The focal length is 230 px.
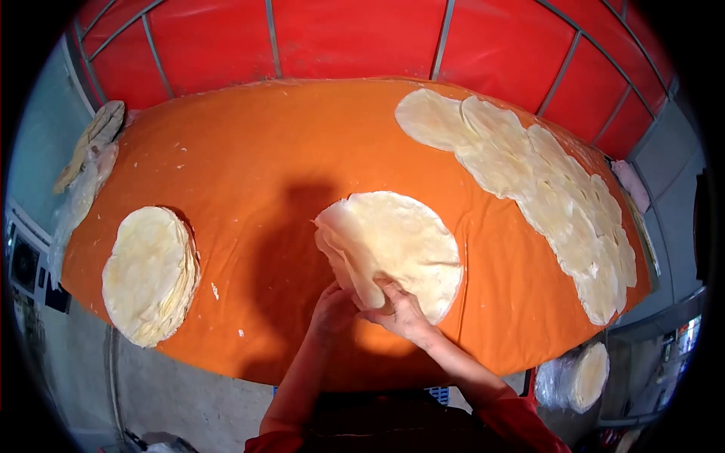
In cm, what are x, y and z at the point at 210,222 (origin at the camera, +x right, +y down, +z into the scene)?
(-40.9, -1.5, 54.8)

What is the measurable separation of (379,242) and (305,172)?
29.5 centimetres

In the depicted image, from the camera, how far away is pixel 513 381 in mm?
1079

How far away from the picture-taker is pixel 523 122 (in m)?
0.96

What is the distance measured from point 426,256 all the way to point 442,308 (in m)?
0.13

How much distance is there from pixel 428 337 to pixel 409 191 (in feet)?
1.34

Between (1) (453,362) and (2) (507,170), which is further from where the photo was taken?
(2) (507,170)

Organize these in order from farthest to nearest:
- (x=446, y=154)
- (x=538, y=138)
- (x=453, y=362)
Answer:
(x=538, y=138)
(x=446, y=154)
(x=453, y=362)

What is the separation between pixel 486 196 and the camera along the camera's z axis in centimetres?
65.3

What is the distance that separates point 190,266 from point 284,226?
0.27 m

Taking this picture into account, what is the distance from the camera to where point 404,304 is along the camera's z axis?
35.6cm

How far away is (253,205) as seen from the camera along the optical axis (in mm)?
581

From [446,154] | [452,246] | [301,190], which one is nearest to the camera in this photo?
[452,246]

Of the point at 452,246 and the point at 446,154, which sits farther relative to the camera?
the point at 446,154

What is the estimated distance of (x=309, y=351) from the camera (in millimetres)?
344

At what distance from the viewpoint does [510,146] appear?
0.81 metres

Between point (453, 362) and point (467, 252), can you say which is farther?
point (467, 252)

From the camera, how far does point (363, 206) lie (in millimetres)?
598

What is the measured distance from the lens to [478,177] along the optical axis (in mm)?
686

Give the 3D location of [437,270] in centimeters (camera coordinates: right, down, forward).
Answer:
(18.9, 10.1, 53.0)

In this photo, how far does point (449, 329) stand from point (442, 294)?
0.278 feet

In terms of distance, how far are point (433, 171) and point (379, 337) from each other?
501 mm

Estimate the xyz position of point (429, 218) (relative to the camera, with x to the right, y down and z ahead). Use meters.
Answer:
(0.188, -0.025, 0.598)
